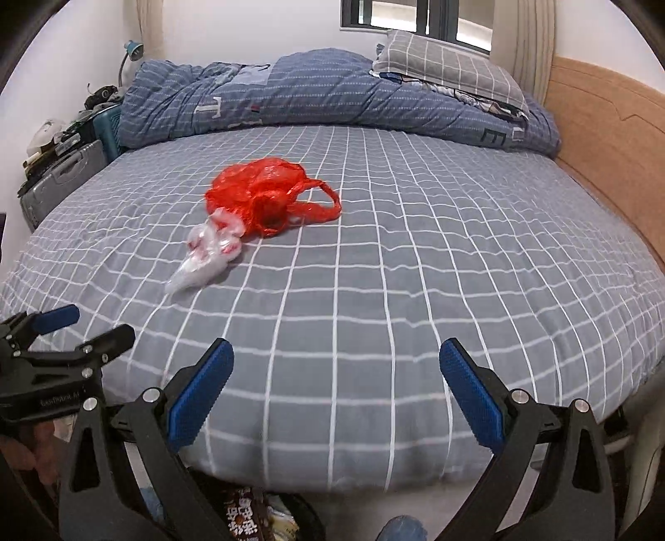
Prompt: Work out whether the crumpled red plastic bag located at (269, 194) or the grey checked pillow located at (449, 68) is the more distant one.
Response: grey checked pillow

Prompt: How far away from the viewer does the spot at (462, 452) sit in mm?
Response: 153

Prompt: What's the range from the camera to the rumpled blue striped quilt located at (291, 91) in mm?
Response: 708

Prompt: Need to know how much deeper the spot at (371, 489) is than the spot at (462, 388). (in mm)
Response: 66

Prompt: Given the spot at (527, 172) and the spot at (288, 192), return the one farther from the camera.
Response: spot at (527, 172)

